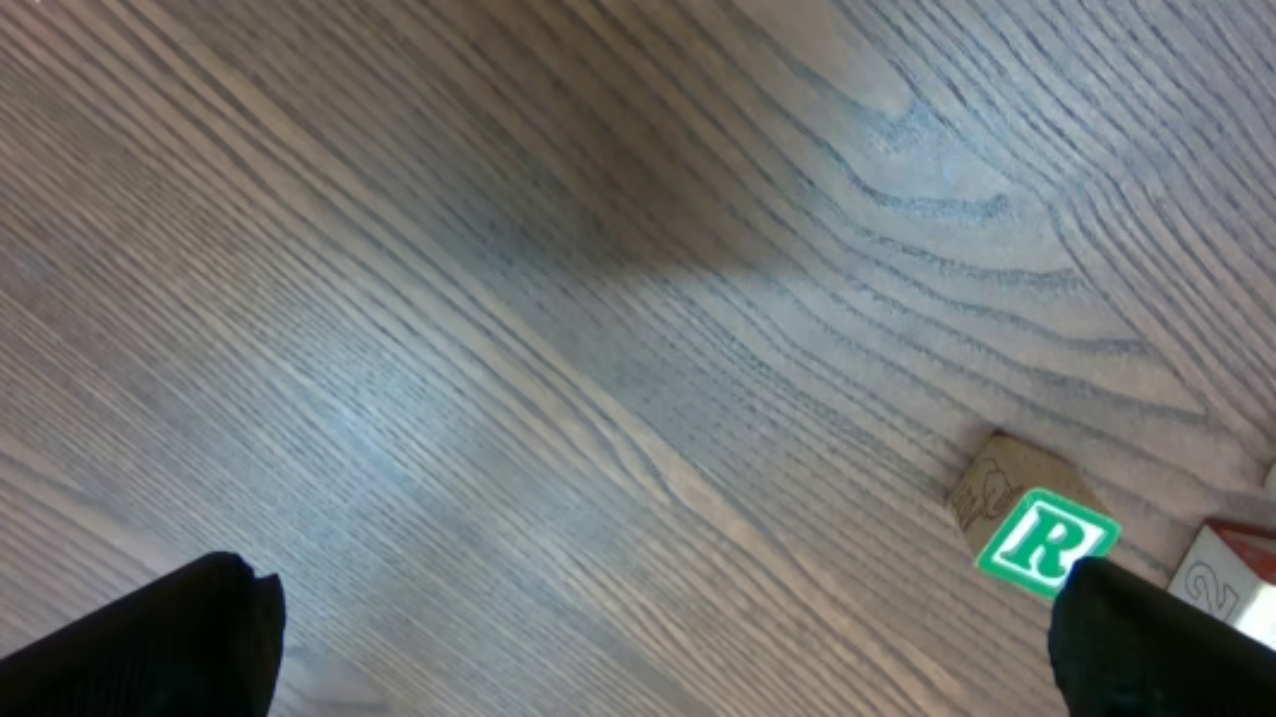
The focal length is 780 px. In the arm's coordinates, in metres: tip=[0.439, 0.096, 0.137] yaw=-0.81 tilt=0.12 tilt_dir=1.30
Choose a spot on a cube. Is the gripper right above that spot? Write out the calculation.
Cube: at (1250, 576)
Going straight down, the gripper lands at: (667, 272)
Error right in the image ≈ 0.171 m
Error up in the image ≈ -0.077 m
Image right, in the arm's axes = (cos(yaw), sin(yaw)) = (cos(-0.81), sin(-0.81)) = (0.689, -0.724)
Image up, in the arm's axes = (-sin(yaw), cos(yaw)) = (0.724, 0.689)
Move = error right × image right + error up × image up = 0.171 × (0.689, -0.724) + (-0.077) × (0.724, 0.689) = (0.062, -0.177) m
New position = tip + move = (0.439, 0.096) + (0.062, -0.177) = (0.501, -0.081) m
Distance to move = √(0.062² + (-0.177)²) = 0.188 m
Lined up (within 0.02 m)? 0.188 ≥ 0.02, so no
